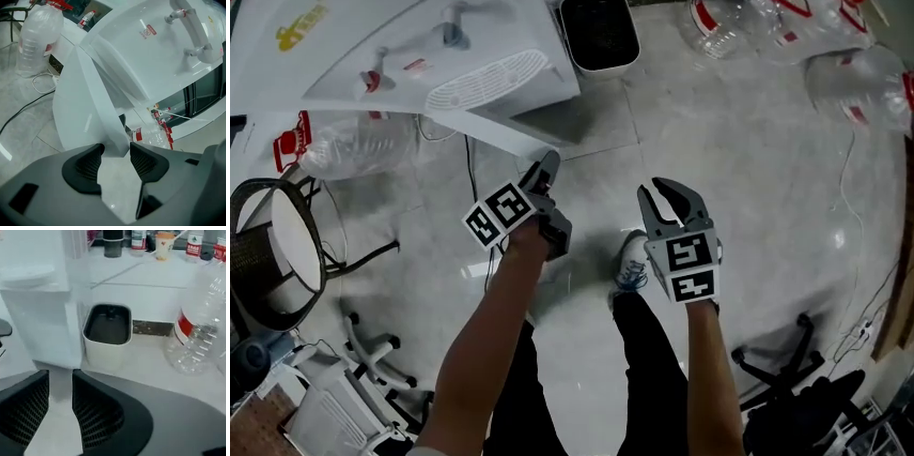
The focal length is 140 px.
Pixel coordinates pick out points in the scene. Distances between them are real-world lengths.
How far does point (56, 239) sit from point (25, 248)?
0.102m

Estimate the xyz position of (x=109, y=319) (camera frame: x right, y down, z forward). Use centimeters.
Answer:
(-1.5, -10.8, 67.5)

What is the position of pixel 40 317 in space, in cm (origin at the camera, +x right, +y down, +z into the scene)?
(-25.4, -8.3, 44.3)

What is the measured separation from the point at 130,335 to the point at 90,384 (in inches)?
17.27

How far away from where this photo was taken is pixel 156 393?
91mm

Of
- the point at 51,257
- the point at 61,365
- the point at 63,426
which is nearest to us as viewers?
the point at 51,257

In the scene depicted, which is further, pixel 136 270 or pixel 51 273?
pixel 136 270

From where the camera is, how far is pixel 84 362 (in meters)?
0.638

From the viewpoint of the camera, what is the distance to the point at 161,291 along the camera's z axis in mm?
607

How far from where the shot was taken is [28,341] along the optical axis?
0.555 meters

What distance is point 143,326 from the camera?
0.755m

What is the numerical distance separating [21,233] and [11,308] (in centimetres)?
29.5

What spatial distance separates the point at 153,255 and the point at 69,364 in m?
0.623

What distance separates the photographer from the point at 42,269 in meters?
0.263

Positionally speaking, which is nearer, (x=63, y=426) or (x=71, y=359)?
(x=63, y=426)

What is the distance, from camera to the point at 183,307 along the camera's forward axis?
54.4 cm

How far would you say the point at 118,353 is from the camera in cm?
52.6

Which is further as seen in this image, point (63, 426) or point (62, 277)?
point (63, 426)

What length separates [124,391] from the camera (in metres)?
0.089

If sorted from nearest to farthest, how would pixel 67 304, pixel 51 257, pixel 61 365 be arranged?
pixel 51 257 < pixel 67 304 < pixel 61 365

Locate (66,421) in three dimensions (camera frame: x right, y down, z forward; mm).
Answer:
(-151, 299, 491)

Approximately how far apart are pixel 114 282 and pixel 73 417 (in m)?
0.569

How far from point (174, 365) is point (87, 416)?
635 millimetres
